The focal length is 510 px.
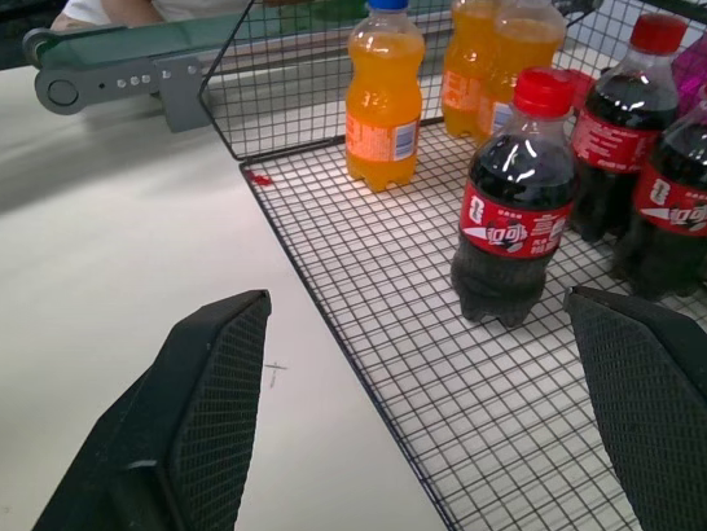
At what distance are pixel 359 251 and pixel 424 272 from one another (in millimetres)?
53

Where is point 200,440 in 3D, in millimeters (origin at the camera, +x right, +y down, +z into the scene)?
(-20, 23, 66)

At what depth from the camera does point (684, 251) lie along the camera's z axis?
0.314m

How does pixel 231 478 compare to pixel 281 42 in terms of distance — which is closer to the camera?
pixel 231 478

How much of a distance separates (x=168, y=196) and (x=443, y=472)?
1.056ft

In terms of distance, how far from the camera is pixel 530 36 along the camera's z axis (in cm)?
40.0

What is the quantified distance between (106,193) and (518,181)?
0.348 meters

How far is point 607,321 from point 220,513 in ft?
0.225

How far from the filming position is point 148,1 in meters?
0.848

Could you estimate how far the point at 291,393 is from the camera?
0.299 meters

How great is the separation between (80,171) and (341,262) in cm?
26.7

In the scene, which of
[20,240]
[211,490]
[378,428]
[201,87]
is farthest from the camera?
[201,87]

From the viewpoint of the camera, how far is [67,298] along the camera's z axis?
0.355 m

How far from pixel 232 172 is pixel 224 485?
0.426 m

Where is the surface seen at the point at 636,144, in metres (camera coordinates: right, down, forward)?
(0.188, -0.080, 0.334)

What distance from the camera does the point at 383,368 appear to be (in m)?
0.312

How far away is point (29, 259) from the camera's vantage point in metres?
0.385

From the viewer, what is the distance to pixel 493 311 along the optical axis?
0.325 metres

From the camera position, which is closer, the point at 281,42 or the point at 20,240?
the point at 20,240

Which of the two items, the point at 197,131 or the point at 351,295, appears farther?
the point at 197,131

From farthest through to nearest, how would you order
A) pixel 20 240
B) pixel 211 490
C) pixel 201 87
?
1. pixel 201 87
2. pixel 20 240
3. pixel 211 490

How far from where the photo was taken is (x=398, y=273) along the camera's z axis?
37.5 cm

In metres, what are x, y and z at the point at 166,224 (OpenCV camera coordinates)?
(-0.151, -0.033, 0.417)
